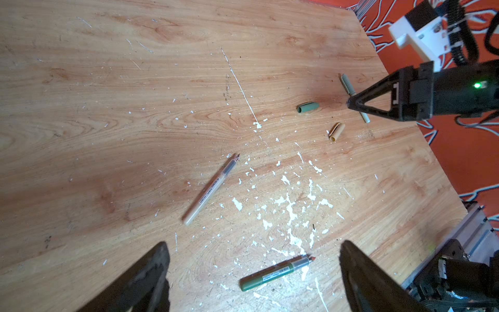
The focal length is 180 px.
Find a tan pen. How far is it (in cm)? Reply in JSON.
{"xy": [208, 193], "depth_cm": 25.3}
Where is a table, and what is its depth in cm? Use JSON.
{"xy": [108, 108], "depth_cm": 25.1}
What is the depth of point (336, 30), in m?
0.557
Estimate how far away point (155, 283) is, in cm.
8.3
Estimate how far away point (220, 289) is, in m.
0.229
